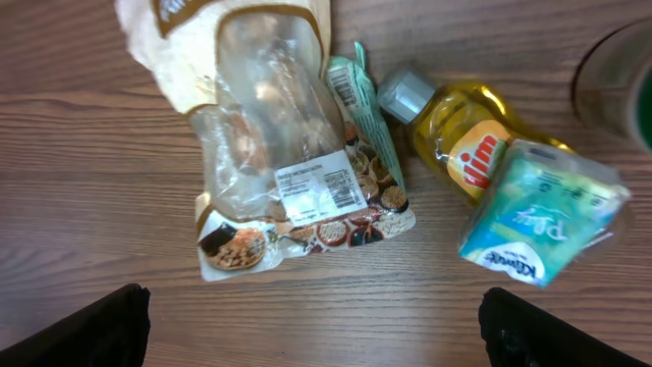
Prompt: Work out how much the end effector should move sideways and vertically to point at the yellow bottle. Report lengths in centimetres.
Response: right: 7.8, up: 1.4

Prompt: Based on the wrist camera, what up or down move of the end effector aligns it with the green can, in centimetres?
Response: up: 4.9

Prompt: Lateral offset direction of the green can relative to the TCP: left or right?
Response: right

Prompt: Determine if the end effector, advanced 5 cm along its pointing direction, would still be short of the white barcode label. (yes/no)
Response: yes

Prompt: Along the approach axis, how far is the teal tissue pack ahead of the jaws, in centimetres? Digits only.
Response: 7.6

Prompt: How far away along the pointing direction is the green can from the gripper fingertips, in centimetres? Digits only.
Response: 9.4

